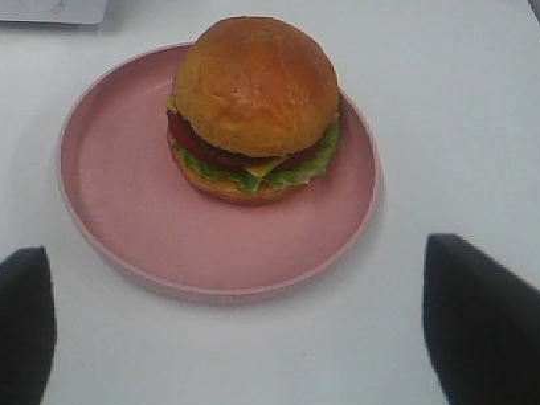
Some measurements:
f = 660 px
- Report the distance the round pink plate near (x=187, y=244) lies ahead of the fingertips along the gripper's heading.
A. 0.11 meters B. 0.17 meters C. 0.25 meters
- C
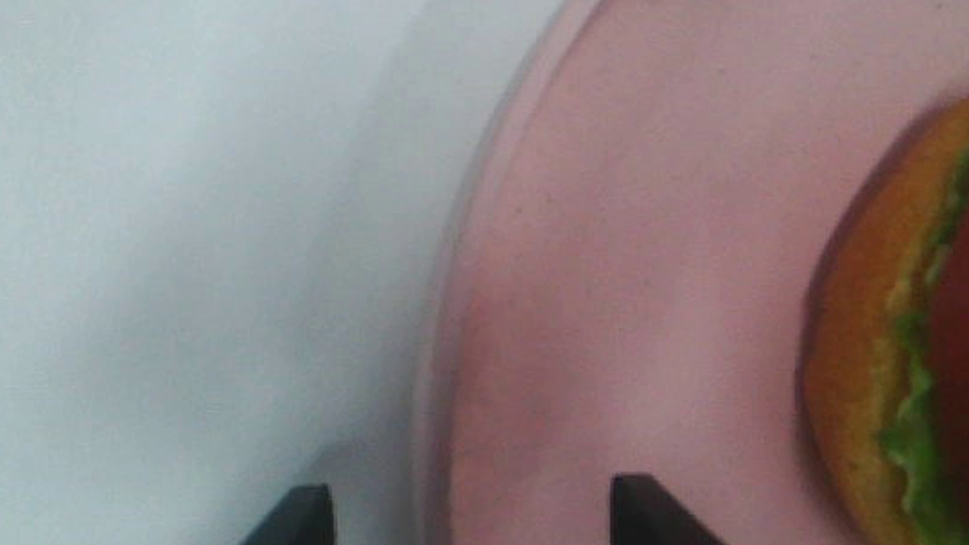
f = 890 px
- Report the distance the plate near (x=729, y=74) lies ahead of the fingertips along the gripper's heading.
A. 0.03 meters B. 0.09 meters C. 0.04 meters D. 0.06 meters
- D
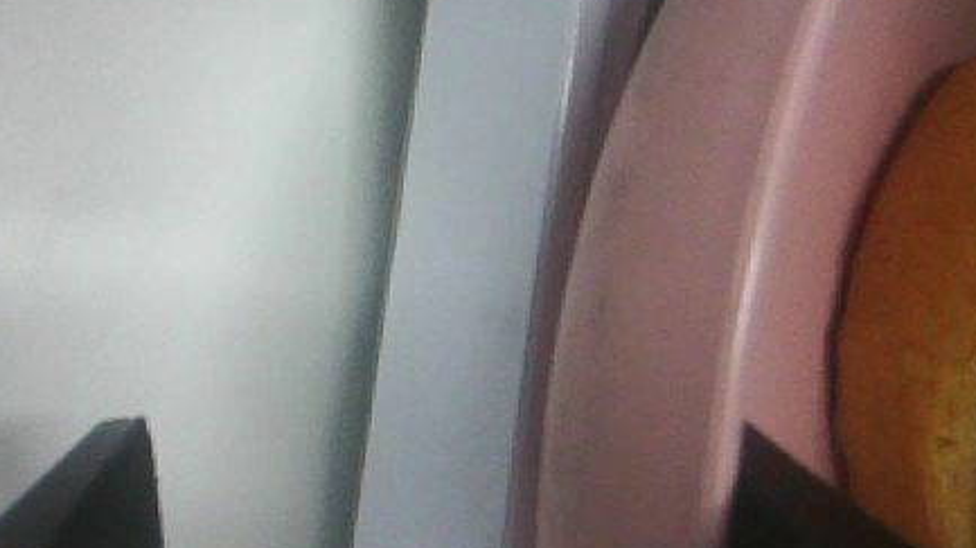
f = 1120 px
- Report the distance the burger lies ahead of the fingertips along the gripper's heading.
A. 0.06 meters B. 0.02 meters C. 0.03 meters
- A
